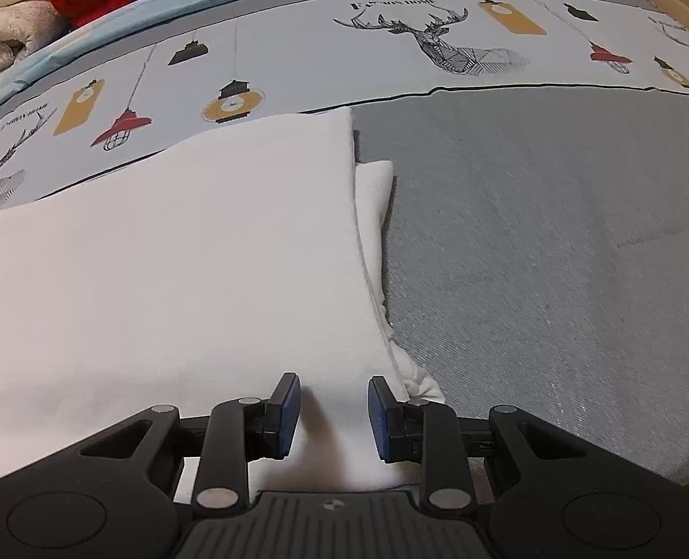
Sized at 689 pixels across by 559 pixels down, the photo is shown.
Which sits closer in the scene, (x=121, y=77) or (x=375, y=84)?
(x=375, y=84)

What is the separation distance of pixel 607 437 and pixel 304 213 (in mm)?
228

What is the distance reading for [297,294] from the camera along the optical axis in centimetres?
18.5

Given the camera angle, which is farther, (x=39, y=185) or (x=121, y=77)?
(x=121, y=77)

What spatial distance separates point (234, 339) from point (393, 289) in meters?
0.101

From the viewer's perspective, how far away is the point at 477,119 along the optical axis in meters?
0.309

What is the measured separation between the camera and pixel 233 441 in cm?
7.3

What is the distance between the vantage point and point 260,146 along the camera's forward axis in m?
0.286

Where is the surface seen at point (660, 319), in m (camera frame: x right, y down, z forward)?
(0.212, 0.025, 0.202)

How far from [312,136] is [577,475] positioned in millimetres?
279

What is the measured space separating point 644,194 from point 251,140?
328 mm

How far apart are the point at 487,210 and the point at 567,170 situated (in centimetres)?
9.2

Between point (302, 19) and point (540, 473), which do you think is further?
point (302, 19)

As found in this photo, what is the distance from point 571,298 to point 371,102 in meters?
0.236

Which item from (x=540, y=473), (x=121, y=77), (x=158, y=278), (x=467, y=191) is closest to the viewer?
(x=540, y=473)

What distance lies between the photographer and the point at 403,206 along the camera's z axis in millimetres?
265

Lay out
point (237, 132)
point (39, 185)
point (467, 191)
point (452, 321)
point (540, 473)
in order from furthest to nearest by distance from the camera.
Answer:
point (39, 185) > point (237, 132) > point (467, 191) > point (452, 321) > point (540, 473)

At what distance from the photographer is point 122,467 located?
0.055m

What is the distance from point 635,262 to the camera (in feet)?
0.739

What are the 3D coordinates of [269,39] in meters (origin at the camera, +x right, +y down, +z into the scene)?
(-0.093, -0.306, 0.430)

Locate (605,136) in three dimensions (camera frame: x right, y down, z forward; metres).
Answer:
(0.245, -0.135, 0.294)

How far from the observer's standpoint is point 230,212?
0.840ft

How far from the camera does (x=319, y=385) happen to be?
0.160 metres
